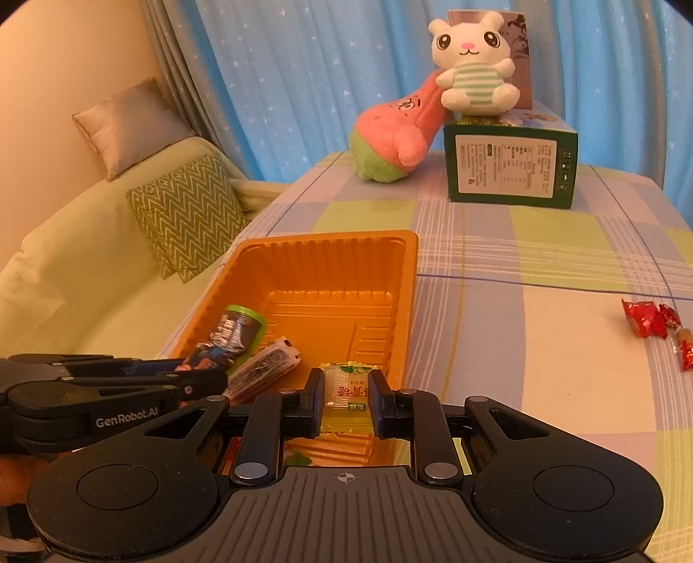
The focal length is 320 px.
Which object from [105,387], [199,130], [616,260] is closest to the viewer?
[105,387]

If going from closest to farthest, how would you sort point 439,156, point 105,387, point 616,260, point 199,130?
point 105,387 < point 616,260 < point 439,156 < point 199,130

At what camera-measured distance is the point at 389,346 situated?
0.977 feet

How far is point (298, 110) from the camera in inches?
39.67

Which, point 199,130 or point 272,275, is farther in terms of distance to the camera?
point 199,130

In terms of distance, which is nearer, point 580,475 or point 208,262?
point 580,475

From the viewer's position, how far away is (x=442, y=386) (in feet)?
0.89

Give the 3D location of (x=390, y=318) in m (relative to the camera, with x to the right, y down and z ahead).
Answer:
(0.047, 0.020, 0.338)

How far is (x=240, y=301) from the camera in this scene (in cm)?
36.0

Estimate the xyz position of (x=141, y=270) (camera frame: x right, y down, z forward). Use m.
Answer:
(-0.822, -0.120, 1.125)

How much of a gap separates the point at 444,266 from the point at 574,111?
0.60 m

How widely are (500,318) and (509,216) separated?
7.85 inches

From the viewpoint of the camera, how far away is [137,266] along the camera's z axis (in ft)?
3.62

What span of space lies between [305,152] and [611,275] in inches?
43.50

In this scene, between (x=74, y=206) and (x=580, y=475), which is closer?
(x=580, y=475)

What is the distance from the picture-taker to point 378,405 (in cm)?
10.4

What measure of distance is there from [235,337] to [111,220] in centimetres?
113.0

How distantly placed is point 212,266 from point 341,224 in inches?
31.96

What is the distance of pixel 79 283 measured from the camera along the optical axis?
90.8cm

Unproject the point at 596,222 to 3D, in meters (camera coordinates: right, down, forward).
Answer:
(0.378, -0.117, 0.371)

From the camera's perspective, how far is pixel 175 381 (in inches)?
6.32

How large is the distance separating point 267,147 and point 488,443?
1378 mm

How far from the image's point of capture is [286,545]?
1.52 inches
